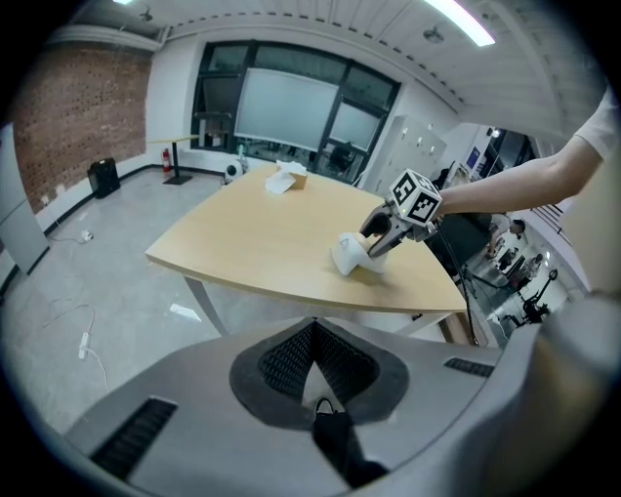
how far the dish at (347, 255) from point (229, 276)
Report lengths in inches.
=> About 9.7 inches apart.
Tell which is farther away: point (372, 128) or the dish at (347, 255).
=> Point (372, 128) is more distant.
What's the spatial distance between point (298, 144) and point (405, 203), in inches?
=> 109.0 inches
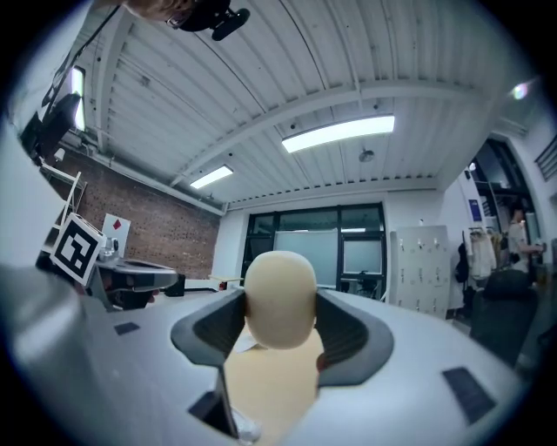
how far point (232, 272) from the soap at (280, 301)
Report lengths in inches.
=> About 146.4 inches apart.
Tell which is farther away: the soap at (280, 301) or point (187, 172).
=> Point (187, 172) is more distant.
What's the spatial distance between point (338, 262) and point (187, 172), in inches?
=> 137.9 inches
